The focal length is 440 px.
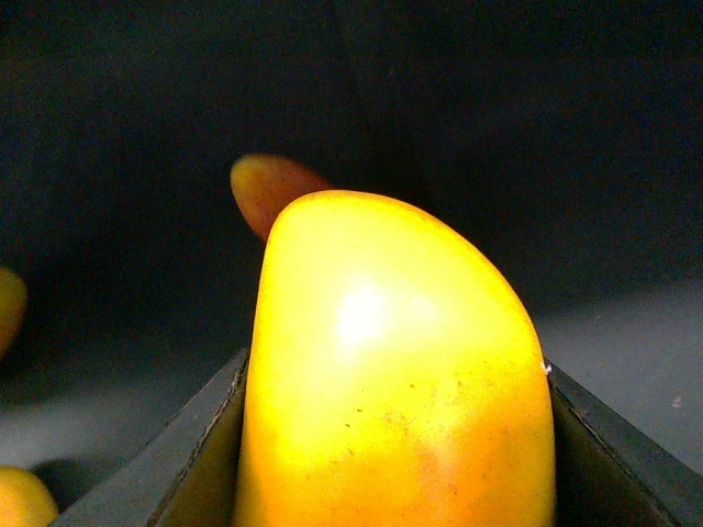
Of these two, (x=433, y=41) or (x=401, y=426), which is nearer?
(x=401, y=426)

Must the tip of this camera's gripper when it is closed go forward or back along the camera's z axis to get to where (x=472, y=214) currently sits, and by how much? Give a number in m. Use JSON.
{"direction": "forward", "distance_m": 0.178}

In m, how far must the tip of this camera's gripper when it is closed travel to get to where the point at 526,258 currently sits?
0.193

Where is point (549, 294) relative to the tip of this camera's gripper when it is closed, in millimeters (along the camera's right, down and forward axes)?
(108, -7, 155)

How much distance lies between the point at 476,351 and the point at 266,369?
0.117 feet

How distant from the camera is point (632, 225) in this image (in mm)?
256

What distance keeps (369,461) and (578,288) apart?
9.00 inches

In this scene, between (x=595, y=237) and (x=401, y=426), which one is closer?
(x=401, y=426)

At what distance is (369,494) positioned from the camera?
0.212 feet

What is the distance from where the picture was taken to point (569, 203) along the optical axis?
10.52 inches

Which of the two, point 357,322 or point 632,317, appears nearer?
point 357,322

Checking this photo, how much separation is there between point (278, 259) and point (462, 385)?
4.1 centimetres

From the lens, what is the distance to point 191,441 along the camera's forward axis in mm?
67

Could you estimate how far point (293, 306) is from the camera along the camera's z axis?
7.7 centimetres

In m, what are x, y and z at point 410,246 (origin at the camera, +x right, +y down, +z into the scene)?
(0.011, -0.004, 0.080)

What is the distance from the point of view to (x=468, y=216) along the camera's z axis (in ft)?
0.914

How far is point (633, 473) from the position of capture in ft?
0.210

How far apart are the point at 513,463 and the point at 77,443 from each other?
32.8cm

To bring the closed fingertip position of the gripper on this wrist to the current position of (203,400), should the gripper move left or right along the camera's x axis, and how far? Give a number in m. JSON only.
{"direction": "left", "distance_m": 0.034}

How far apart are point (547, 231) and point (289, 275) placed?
0.227 metres

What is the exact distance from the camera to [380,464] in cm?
6.5

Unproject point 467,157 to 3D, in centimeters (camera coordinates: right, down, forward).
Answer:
(7.7, -7.4, 29.0)

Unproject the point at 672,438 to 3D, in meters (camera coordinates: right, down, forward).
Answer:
(0.166, 0.088, 0.224)

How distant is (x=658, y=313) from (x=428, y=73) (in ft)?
0.710

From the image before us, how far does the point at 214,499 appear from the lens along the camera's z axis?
0.238 feet
